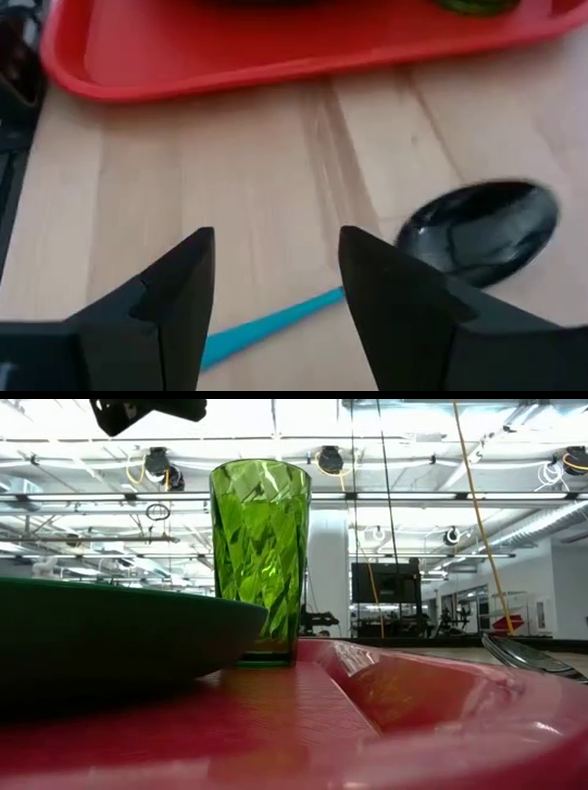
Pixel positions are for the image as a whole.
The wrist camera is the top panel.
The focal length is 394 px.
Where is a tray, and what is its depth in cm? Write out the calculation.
Location: (163, 58)
Edge pixels: (46, 28), (575, 28)
Apparent size = 575 - 46 = 529 px
Physical size ≈ 31.9 cm
Distance from the camera = focal length · physical size / apparent size = 394 · 31.9 / 529 = 23.8 cm
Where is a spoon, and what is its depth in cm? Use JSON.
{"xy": [479, 228], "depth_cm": 15.7}
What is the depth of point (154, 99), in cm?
22.0
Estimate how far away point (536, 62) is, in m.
0.226
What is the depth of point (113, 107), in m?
0.244
